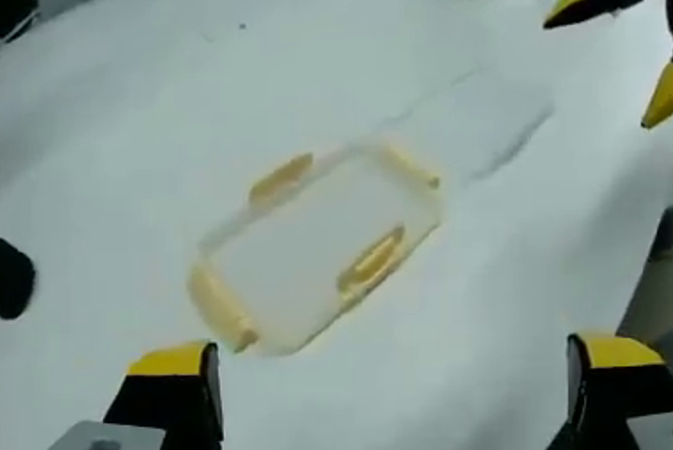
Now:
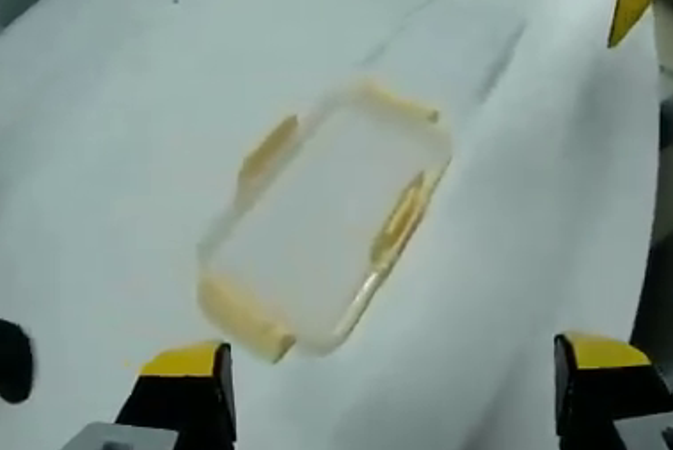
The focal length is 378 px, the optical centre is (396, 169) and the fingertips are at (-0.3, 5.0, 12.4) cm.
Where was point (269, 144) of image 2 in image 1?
[282, 173]
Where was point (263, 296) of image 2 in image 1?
[243, 296]
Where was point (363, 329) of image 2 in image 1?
[321, 343]
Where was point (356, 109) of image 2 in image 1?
[370, 160]
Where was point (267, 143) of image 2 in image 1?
[280, 171]
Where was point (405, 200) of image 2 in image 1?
[380, 246]
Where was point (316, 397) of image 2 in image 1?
[262, 389]
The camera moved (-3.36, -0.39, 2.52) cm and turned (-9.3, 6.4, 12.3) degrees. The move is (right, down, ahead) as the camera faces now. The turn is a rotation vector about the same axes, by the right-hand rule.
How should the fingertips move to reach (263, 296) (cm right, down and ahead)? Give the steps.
In image 1: (243, 296)
Lens distortion: too large to triangulate
Depth by eye ≈ 20.2 cm
Right of the camera ≈ -7.7 cm
Down from the camera ≈ 7.4 cm
From the fingertips = (right, down, depth) - fingertips = (-7.7, 7.4, 20.2) - (-0.3, 5.0, 12.4) = (-7.4, 2.4, 7.8) cm
Between the fingers? no
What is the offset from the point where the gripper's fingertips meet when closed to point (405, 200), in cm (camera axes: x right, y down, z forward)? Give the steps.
In image 1: (380, 246)
Lens distortion: small
With the camera's turn undone = (380, 246) rotated by (9.3, -6.4, -12.3) degrees = (348, 191)
Disparity in x = 348 - 405 = -57 px
Pixels from centre = 348 - 396 = -48 px
Depth = (focal length · move right - pixels from centre · move ahead) / disparity = (378 · (-3.36) - (-48) · 2.52) / (-57) = (-1270.08 - (-120.96)) / (-57) = -1149.12 / (-57) = 20.2 cm
Right of the camera = (x - centre x) · depth / focal length = (405 - 396) · 20.2 / 378 = 0.5 cm
Down from the camera = (y - centre y) · depth / focal length = (200 - 169) · 20.2 / 378 = 1.7 cm
From the fingertips = (right, down, depth) - fingertips = (0.5, 1.7, 20.2) - (-0.3, 5.0, 12.4) = (0.8, -3.3, 7.8) cm
Between the fingers? no
